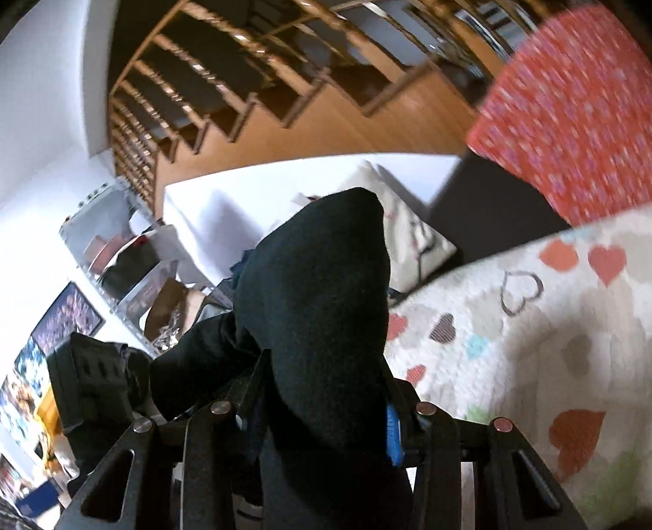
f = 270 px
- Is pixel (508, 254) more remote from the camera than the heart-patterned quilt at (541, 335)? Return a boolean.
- true
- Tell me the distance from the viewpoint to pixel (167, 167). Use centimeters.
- approximately 140.3 centimeters
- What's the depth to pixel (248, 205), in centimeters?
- approximately 125.5 centimeters
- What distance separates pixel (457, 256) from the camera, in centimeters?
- approximately 67.6 centimeters
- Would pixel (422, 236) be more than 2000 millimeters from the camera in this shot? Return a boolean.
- false
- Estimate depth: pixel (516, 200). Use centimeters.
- approximately 48.0 centimeters
